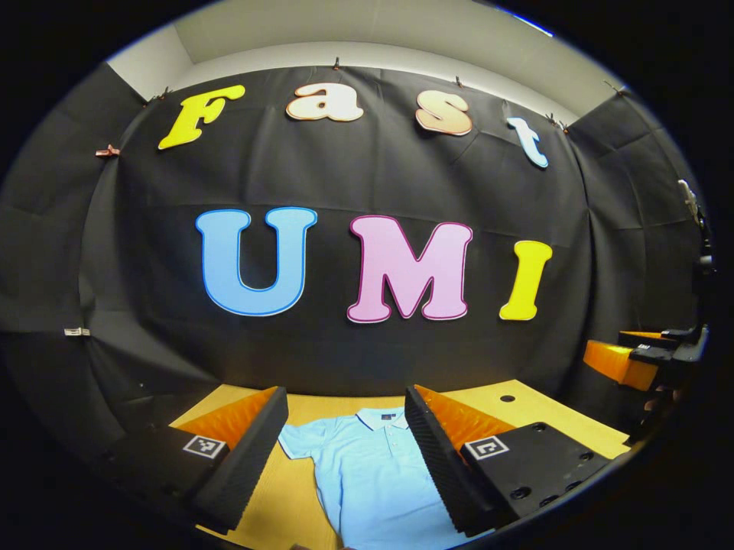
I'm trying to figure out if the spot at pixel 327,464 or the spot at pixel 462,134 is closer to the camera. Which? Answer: the spot at pixel 327,464
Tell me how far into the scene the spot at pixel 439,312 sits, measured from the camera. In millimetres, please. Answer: about 657 millimetres
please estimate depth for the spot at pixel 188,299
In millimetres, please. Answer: about 554 millimetres
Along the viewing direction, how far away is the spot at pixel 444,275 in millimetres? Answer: about 654 millimetres
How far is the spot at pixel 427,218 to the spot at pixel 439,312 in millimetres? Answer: about 296 millimetres
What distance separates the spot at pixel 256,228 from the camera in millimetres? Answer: about 577 millimetres
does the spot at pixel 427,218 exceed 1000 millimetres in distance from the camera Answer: no
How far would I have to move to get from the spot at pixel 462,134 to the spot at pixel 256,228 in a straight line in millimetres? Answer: about 743 millimetres
